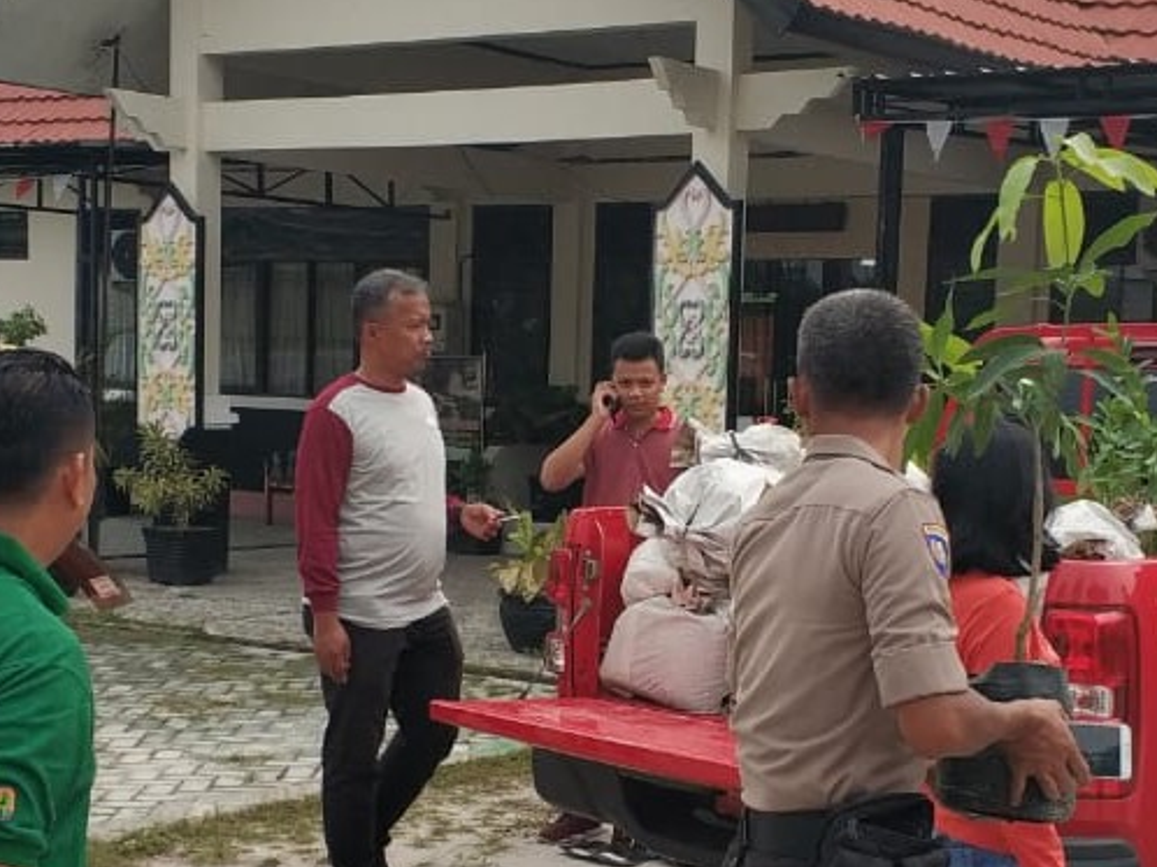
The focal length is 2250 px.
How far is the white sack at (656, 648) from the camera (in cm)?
559.0
